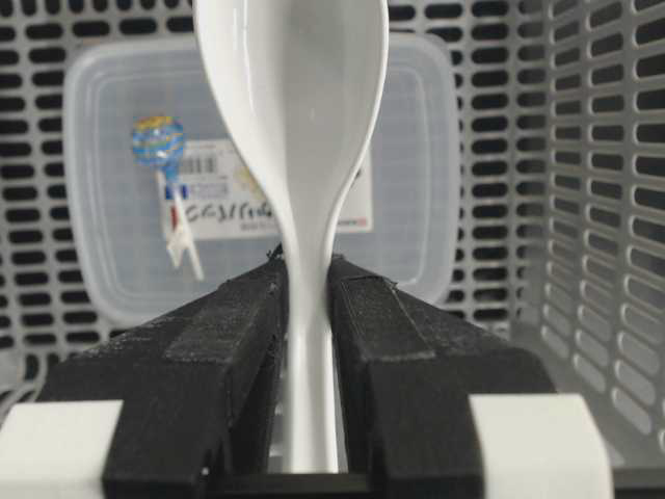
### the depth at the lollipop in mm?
around 328 mm

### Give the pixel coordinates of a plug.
I don't see any plug in this image.

